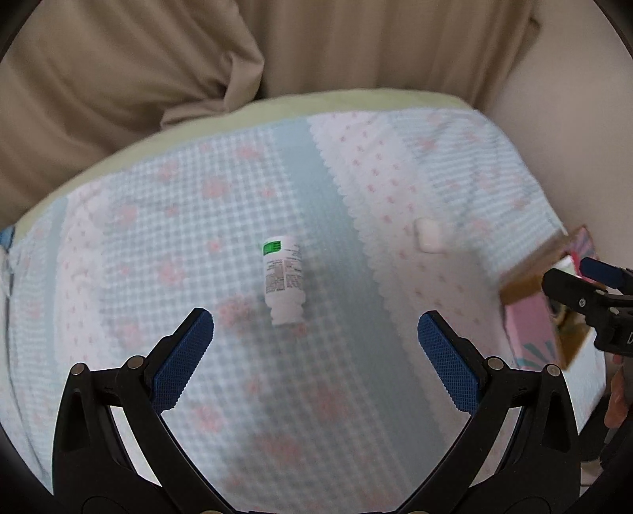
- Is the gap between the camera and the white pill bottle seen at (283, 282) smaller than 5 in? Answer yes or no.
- no
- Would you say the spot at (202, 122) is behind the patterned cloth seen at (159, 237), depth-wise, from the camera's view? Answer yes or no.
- yes
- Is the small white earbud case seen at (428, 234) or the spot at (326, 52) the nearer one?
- the small white earbud case seen at (428, 234)
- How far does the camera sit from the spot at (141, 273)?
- 11.3 in
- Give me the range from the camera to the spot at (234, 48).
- 14.6 in
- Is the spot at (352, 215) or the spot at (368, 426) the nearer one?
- the spot at (368, 426)
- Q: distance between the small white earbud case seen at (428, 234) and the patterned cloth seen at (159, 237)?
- 16.1 in
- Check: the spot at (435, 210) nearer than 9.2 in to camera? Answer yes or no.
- no
